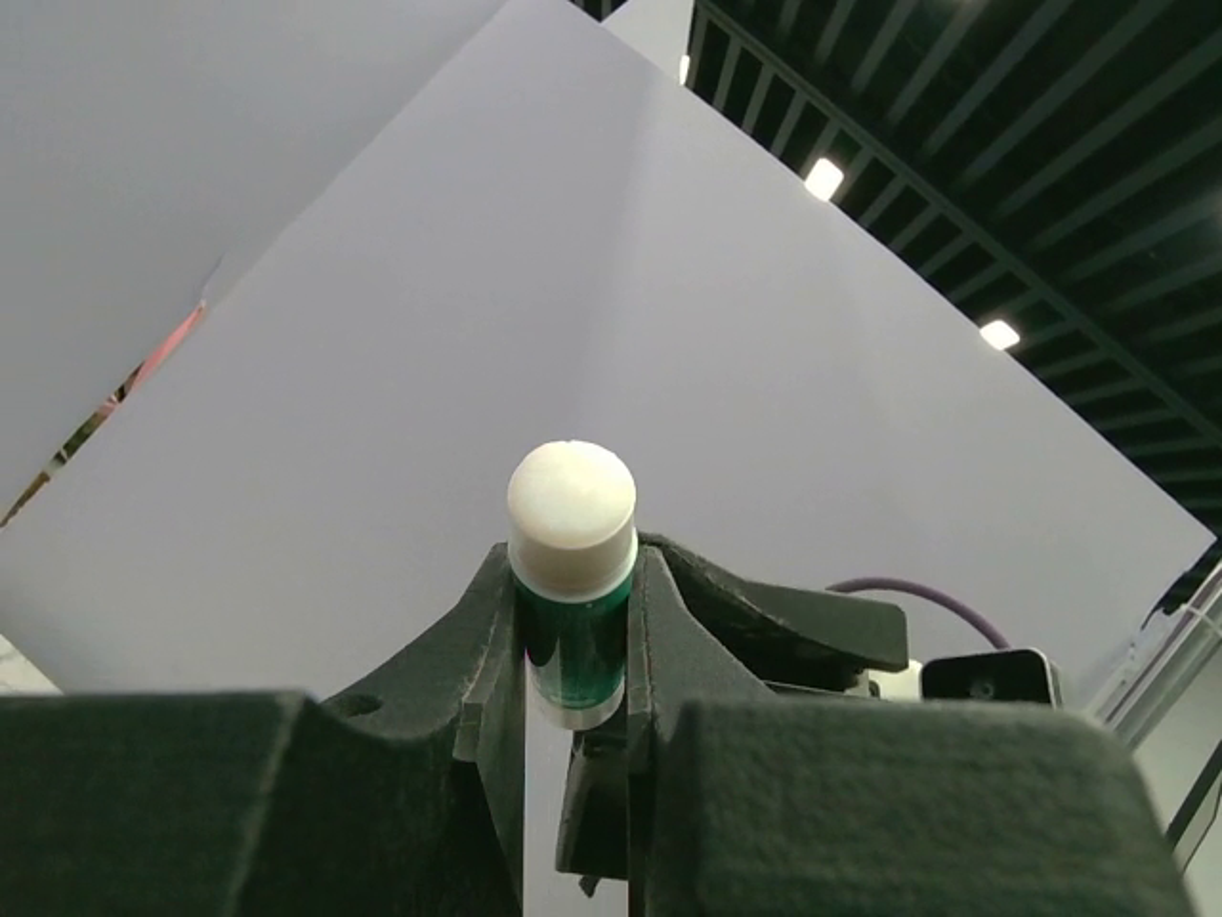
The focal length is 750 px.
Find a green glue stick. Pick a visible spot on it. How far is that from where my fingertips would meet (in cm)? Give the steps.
Where the fingertips would meet: pixel (583, 562), depth ≈ 14.9 cm
Green glue stick: pixel (569, 488), depth ≈ 10.9 cm
Forward = object depth − fingertip depth = 10.9 − 14.9 = -4.0 cm
Right of the fingertips ≈ 0.0 cm
Down from the fingertips ≈ -1.6 cm
Distance = √(forward² + right² + down²) = √((-4.0)² + 0.0² + (-1.6)²) = 4.3 cm
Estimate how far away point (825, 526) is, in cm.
81.3
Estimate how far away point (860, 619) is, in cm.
23.6
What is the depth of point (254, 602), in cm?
82.0
